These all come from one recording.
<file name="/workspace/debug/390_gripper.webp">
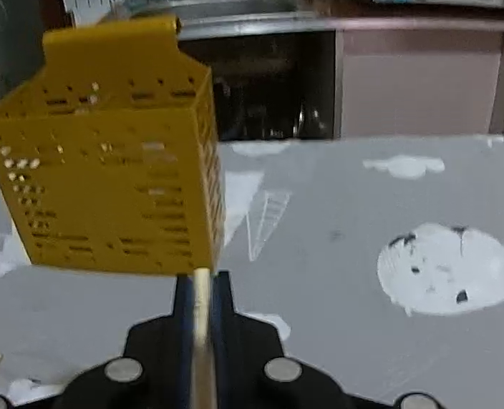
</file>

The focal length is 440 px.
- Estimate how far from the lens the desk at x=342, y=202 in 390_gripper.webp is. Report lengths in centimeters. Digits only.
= 37.0
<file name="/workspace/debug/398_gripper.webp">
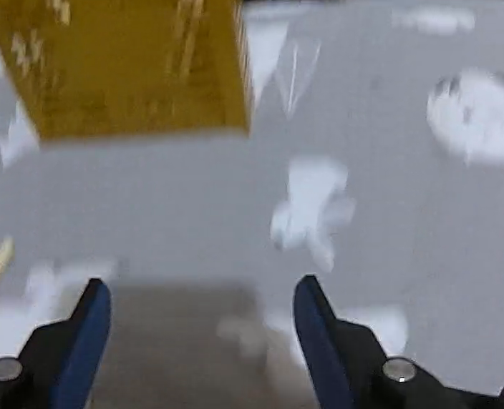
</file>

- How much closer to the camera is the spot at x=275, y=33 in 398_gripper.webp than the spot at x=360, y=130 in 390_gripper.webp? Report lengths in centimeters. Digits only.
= 84.4
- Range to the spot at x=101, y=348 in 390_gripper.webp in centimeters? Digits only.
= 25.7
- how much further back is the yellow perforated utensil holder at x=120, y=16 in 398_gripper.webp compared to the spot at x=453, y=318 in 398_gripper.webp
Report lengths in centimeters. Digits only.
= 4.0
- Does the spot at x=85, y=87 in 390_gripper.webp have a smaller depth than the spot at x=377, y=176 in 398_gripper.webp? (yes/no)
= No
